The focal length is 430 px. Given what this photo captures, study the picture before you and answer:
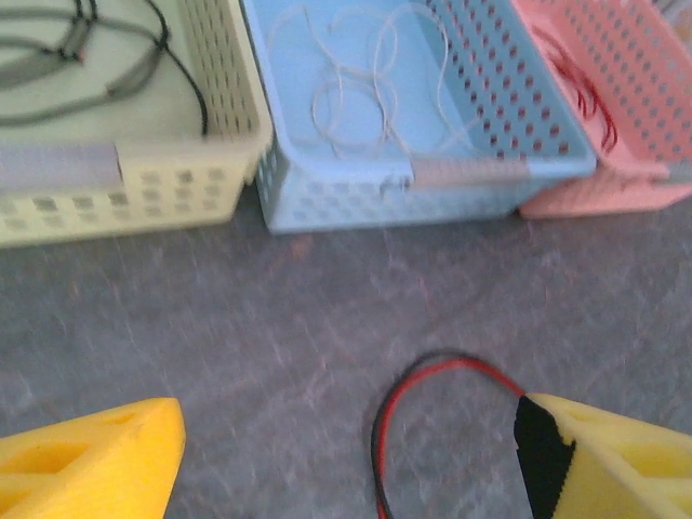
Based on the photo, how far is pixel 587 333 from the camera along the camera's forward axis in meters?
0.317

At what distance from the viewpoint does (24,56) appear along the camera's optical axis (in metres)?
0.254

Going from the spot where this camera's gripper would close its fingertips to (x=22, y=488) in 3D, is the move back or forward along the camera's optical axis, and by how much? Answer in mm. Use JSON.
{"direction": "back", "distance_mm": 34}

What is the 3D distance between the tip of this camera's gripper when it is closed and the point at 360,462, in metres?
0.149

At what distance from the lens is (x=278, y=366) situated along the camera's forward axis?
0.758 ft

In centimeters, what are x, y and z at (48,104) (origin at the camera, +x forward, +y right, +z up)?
(24.6, -17.1, 9.1)

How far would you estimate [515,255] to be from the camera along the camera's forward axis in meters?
0.326

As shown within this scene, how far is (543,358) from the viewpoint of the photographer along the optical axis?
0.294 metres

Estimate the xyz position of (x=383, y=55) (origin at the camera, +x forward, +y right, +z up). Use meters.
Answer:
(0.369, 0.037, 0.179)

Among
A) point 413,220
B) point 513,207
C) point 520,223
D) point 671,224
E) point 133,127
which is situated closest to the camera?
point 133,127

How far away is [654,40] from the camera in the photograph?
416 mm

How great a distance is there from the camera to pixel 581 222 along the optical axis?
0.371 meters

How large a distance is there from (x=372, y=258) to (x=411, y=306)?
4.0 cm

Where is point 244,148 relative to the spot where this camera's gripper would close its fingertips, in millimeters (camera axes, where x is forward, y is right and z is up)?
(88, -42, 83)

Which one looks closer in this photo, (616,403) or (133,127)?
(133,127)

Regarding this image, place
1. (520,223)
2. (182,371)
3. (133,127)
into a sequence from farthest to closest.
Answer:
(520,223) → (133,127) → (182,371)

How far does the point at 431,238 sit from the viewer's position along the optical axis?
0.305 metres

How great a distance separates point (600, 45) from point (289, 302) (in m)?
0.457

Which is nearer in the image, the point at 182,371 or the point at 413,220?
the point at 182,371

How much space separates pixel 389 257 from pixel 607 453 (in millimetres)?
224

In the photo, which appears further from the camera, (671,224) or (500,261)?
(671,224)

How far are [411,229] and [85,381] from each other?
21.4 cm

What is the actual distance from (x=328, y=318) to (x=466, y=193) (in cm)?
11.6

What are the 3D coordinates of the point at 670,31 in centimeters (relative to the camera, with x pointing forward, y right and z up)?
(40.4, 31.5, 21.8)

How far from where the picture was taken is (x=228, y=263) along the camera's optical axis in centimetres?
24.6

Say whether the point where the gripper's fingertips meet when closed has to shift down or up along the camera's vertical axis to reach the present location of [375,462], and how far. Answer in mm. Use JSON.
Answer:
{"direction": "down", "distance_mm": 72}

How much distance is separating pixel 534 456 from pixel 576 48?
539mm
